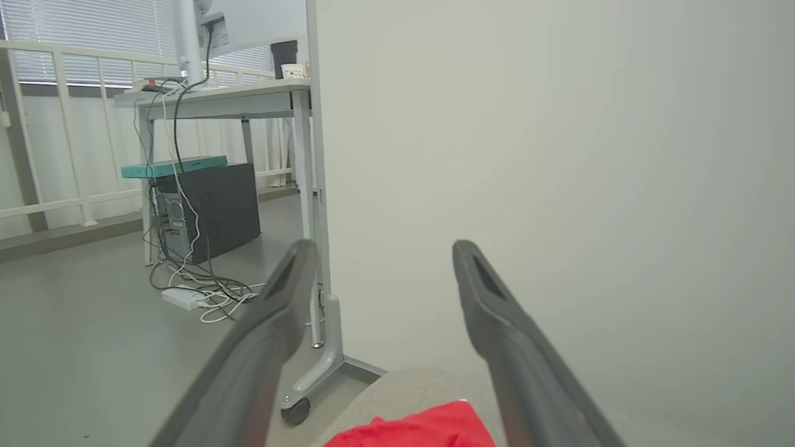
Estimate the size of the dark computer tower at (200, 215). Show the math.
Real size ≈ 50.5 cm
Endpoints: (160, 221), (257, 208)
Size in the image = √((257 − 160)² + (221 − 208)²) = 98 px
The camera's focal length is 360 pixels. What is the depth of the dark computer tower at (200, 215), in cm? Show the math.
Depth = focal length × real size / size in the image = 360 × 50.5 / 98 = 185.5 cm
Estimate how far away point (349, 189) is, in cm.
80.4
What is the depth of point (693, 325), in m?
0.532
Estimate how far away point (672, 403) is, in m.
0.570
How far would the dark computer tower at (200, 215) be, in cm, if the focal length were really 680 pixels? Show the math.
Depth = focal length × real size / size in the image = 680 × 50.5 / 98 = 350.4 cm
